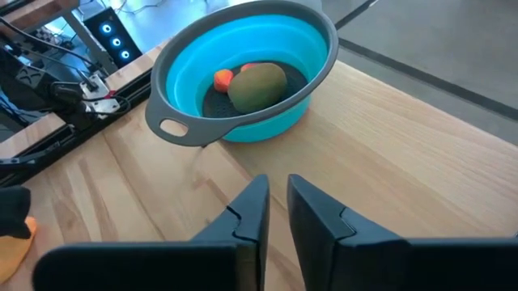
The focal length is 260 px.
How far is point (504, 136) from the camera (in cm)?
128.6
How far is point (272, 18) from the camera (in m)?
0.336
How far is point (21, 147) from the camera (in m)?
0.626
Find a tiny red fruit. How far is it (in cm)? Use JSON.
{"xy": [222, 78], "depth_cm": 34.1}
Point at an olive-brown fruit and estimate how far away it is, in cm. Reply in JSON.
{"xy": [258, 85], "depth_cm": 28.9}
